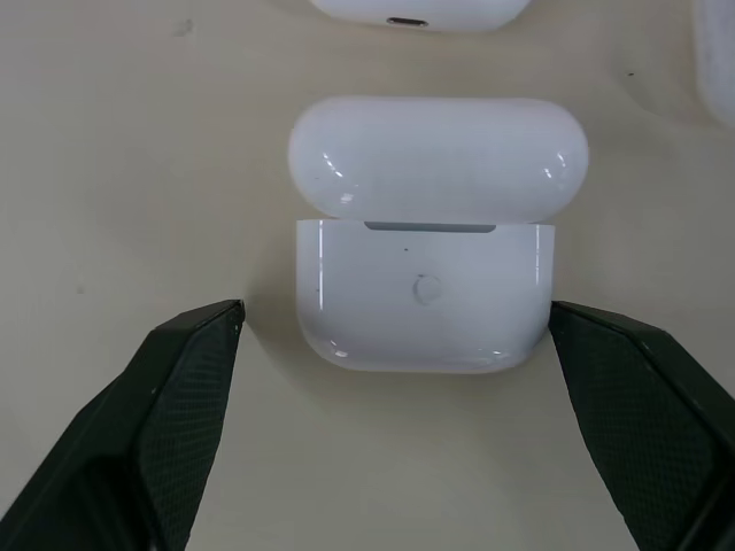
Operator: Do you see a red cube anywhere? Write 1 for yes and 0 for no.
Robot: 0
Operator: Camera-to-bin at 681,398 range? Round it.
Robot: Bin not visible
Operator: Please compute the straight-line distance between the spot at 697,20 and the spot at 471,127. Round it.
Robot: 7 cm
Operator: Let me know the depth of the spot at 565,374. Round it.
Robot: 9 cm
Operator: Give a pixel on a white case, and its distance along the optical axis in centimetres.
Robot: 425,293, 8 cm
